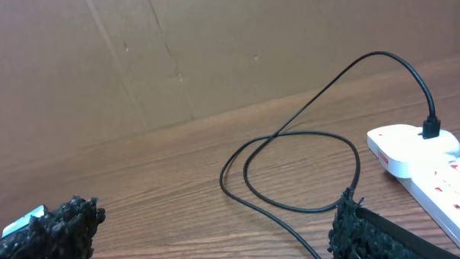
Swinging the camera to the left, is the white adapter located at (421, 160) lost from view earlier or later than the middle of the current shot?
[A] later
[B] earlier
[B]
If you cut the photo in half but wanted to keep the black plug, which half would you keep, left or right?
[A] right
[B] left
[A]
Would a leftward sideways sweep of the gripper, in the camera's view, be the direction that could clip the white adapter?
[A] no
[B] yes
[A]
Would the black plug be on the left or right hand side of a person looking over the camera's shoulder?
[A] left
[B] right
[B]
